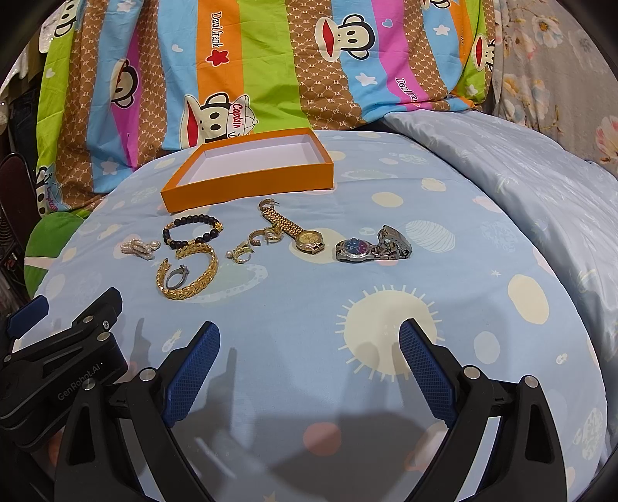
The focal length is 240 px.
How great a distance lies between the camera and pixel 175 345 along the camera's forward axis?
136 millimetres

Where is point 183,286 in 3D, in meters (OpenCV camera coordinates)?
(-0.103, 0.021, 0.174)

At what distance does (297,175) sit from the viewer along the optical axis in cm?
25.2

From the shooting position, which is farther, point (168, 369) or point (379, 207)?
point (379, 207)

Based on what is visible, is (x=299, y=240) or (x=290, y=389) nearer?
(x=290, y=389)

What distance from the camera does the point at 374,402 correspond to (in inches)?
4.27

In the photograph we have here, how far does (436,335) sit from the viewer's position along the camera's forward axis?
132 millimetres

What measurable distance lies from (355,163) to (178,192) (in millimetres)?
245

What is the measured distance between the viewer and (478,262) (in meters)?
0.173

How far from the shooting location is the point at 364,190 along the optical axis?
266mm

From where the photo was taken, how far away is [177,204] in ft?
0.820

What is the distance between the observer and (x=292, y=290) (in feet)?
0.546

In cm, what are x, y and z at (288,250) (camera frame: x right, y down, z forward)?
(-1.8, -0.8, 19.6)

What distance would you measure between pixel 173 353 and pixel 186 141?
631 millimetres

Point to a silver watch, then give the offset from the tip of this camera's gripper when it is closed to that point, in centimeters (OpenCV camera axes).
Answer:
[371, 247], offset (4.7, -4.7, 5.7)

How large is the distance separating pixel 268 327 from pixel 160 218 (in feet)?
0.712

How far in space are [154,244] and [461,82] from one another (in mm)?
1114
